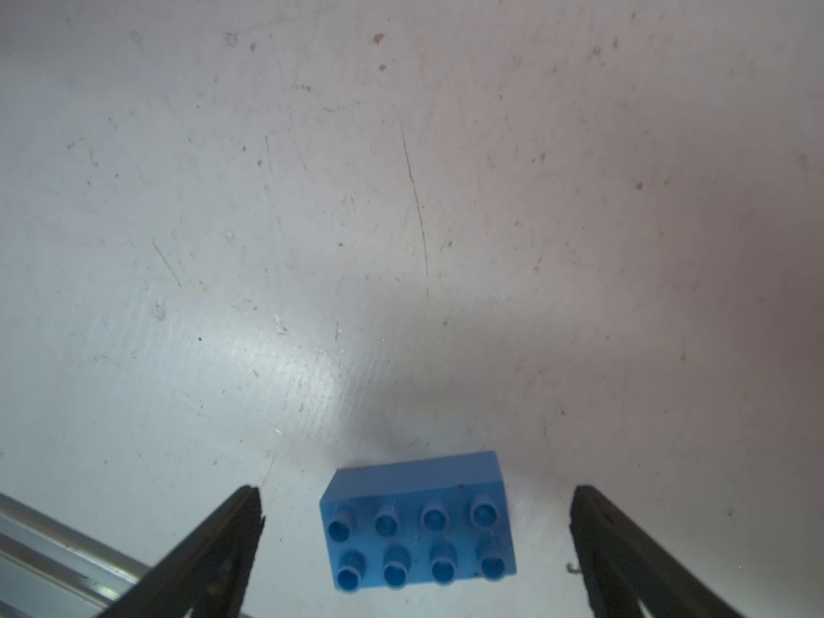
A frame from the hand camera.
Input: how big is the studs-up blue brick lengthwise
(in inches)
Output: 2.4 inches
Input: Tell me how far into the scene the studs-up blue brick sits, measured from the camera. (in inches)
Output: 4.5 inches
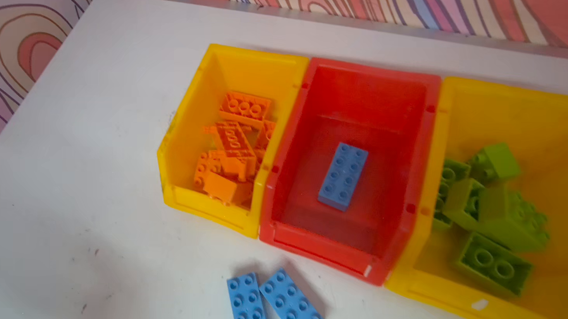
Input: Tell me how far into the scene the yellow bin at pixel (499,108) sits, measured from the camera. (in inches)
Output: 9.1 inches
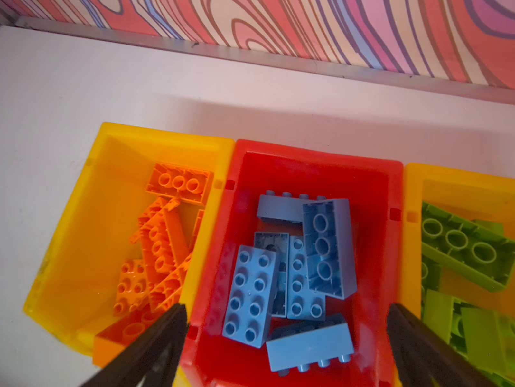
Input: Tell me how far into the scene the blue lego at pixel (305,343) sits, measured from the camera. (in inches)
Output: 6.2 inches
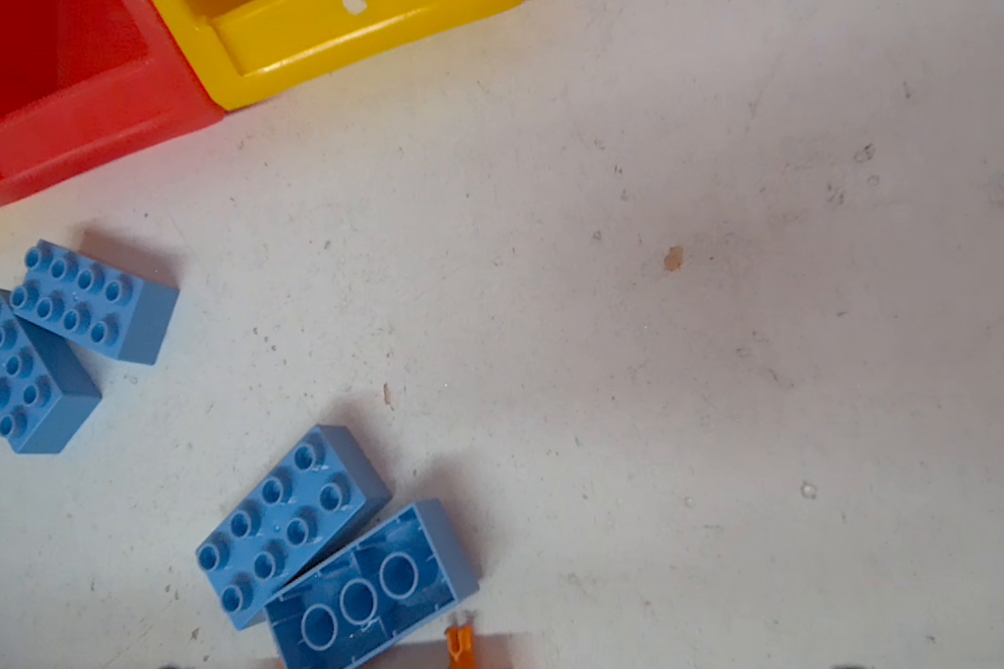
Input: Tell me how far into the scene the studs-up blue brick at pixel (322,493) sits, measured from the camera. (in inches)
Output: 8.9 inches
